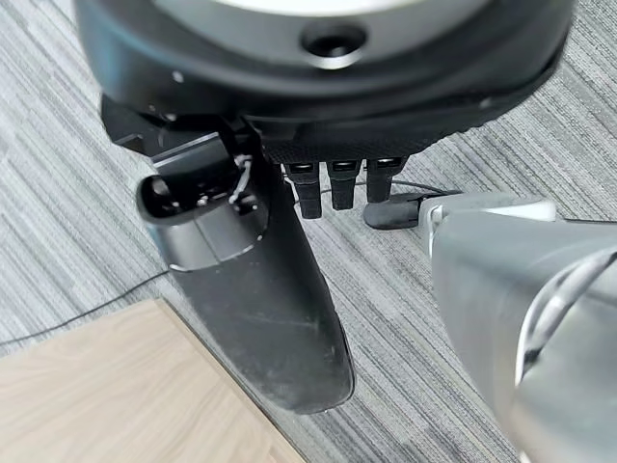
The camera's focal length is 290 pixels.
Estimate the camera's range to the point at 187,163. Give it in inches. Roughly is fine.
Looks like 2 inches.
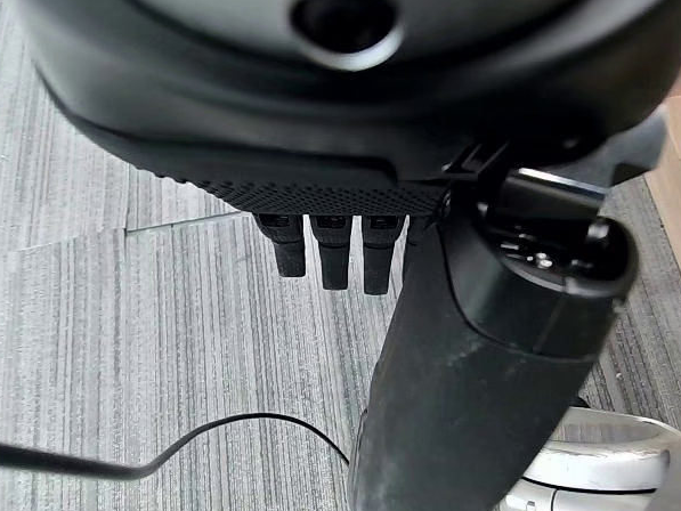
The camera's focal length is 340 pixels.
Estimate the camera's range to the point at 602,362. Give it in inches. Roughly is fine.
Looks like 15 inches.
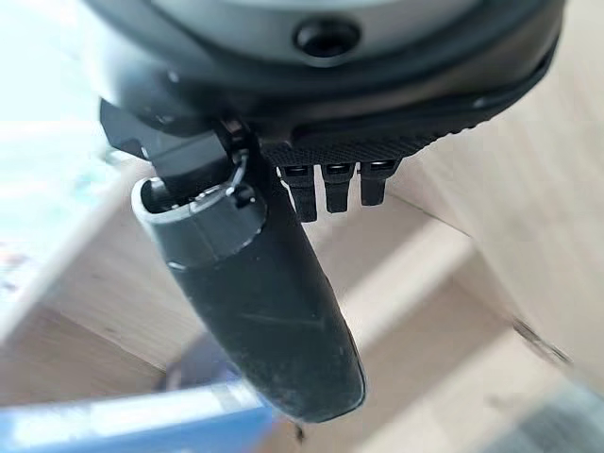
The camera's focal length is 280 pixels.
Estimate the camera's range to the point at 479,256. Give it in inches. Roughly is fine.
Looks like 14 inches.
